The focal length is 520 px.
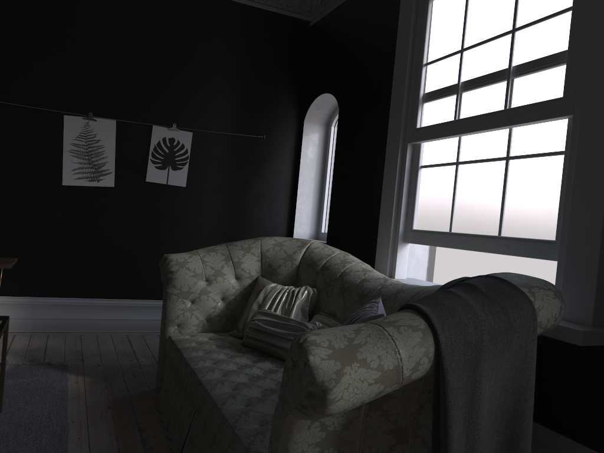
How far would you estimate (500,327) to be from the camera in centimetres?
155

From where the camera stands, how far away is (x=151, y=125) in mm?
5263

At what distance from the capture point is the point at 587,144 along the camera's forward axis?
243 cm

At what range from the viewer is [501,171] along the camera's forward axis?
305 centimetres

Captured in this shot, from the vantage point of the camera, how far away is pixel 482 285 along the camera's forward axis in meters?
1.68

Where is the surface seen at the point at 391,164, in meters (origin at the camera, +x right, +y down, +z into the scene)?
(0.67, -0.54, 3.91)

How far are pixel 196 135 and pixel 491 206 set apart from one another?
132 inches

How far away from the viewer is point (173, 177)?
536 centimetres

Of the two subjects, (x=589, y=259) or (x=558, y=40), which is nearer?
(x=589, y=259)

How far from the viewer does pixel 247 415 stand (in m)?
2.15

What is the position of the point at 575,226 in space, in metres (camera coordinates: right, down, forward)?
(1.28, -0.05, 2.45)

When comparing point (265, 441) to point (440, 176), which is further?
point (440, 176)

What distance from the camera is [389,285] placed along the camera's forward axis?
3079 mm

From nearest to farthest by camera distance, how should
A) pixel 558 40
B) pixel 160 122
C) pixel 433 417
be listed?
pixel 433 417 → pixel 558 40 → pixel 160 122

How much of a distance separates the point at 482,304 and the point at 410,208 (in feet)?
7.42

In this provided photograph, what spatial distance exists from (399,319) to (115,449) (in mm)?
1911

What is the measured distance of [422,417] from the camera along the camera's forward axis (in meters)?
1.71

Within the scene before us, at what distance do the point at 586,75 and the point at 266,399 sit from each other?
6.92ft

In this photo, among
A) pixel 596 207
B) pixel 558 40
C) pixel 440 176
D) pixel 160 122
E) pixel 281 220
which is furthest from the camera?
pixel 281 220

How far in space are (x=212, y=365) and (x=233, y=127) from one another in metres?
3.38

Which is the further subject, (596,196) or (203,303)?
(203,303)

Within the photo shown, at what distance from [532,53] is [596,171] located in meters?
0.84

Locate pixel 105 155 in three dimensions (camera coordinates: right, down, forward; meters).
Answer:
(-1.92, -0.80, 5.10)
